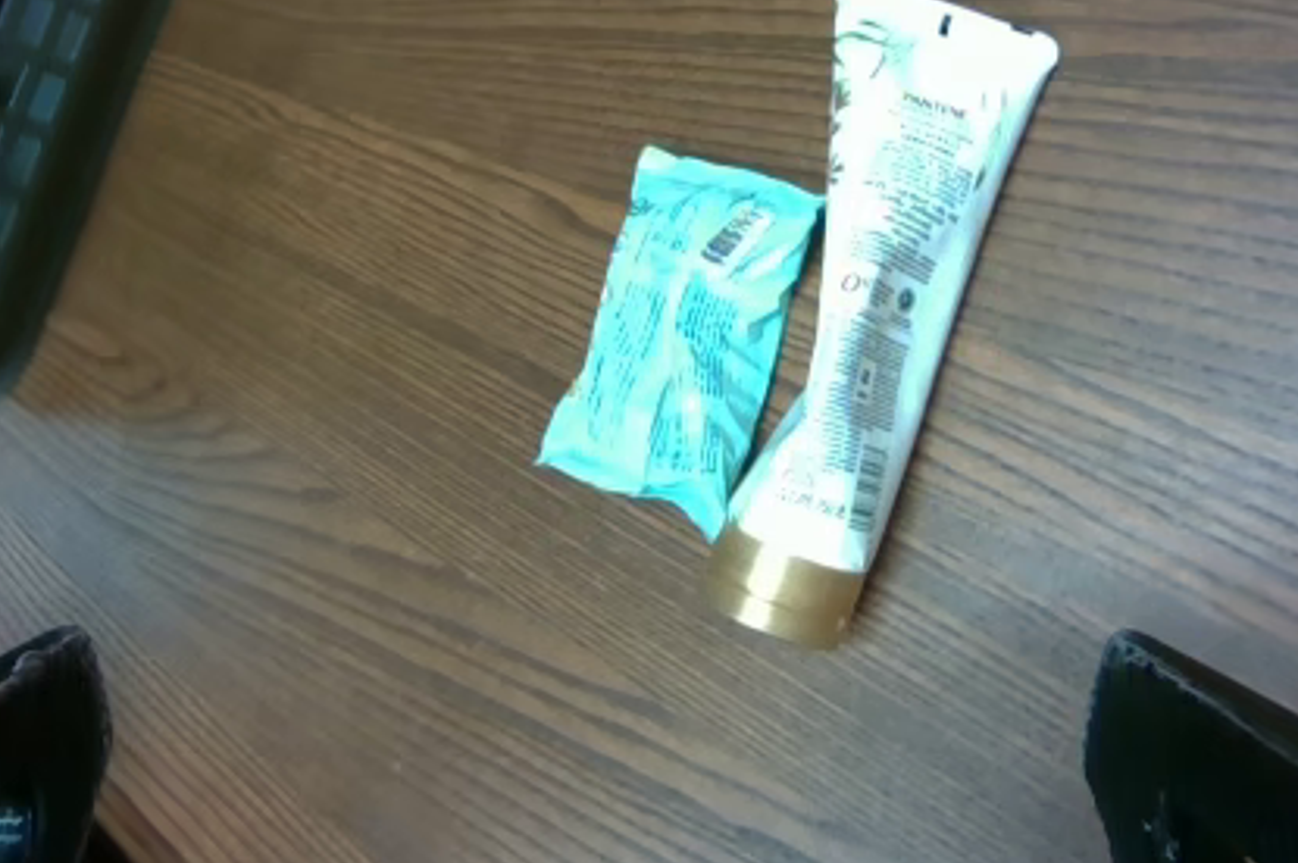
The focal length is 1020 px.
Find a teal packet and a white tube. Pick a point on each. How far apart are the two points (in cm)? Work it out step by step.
Teal packet: pixel (658, 411), depth: about 35.0 cm
White tube: pixel (946, 70), depth: about 31.5 cm
Difference across the image: about 14.0 cm
Depth difference = 35.0 - 31.5 = 3.5 cm
Straight-line distance = sqrt(difference across the image^2 + depth difference^2) = sqrt(14.0^2 + 3.5^2) = 14.4 cm
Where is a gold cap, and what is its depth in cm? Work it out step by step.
Position in the image: (792, 598)
Opposite edges: (710, 563), (850, 619)
Apparent span = sqrt((850 - 710)^2 + (619 - 563)^2) = 151 px
Actual span: about 4.5 cm
Distance from the camera = focal length * actual span / apparent span = 1020 * 4.5 / 151 = 30.4 cm
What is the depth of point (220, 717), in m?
0.47
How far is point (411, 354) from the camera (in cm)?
45.2
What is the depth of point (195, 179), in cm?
55.7
